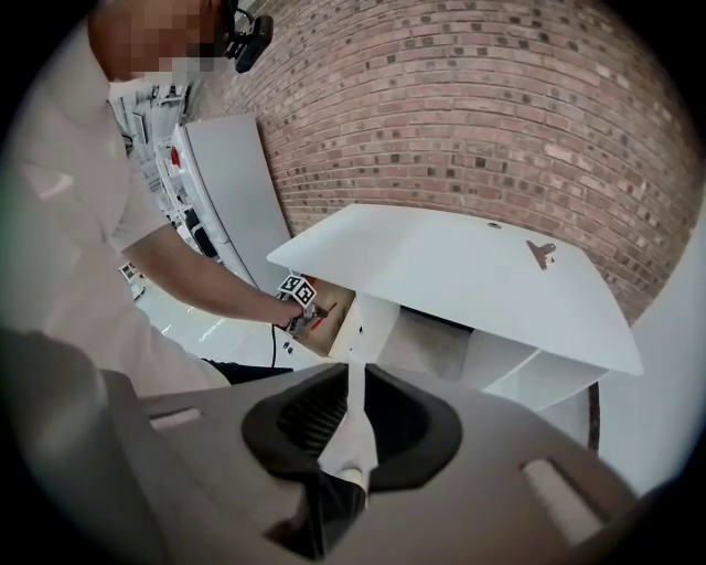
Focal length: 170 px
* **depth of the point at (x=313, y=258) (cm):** 51.6
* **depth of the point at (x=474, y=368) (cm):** 63.8
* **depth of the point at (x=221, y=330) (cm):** 127.7
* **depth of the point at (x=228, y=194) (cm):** 90.7
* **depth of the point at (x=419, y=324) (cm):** 109.9
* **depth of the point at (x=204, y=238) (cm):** 164.1
